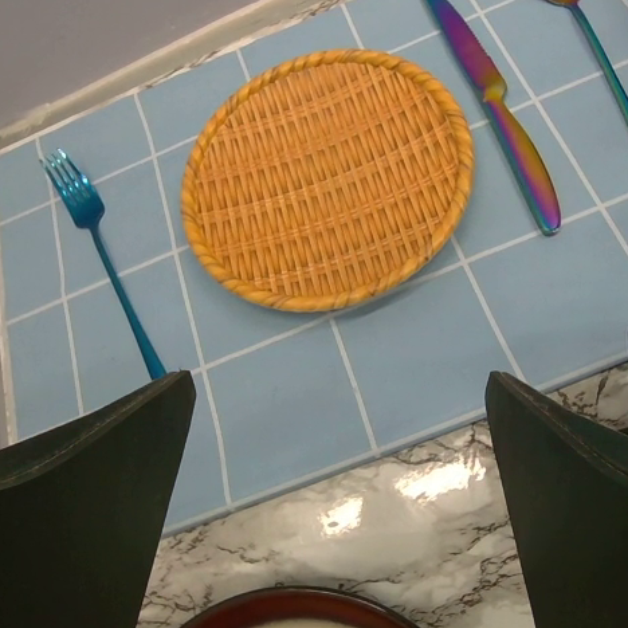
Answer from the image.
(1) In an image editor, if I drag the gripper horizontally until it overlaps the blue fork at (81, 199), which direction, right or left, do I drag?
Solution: Left
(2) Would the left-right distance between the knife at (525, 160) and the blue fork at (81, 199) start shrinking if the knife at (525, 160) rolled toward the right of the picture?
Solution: No
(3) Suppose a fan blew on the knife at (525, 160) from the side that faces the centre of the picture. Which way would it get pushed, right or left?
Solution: Right
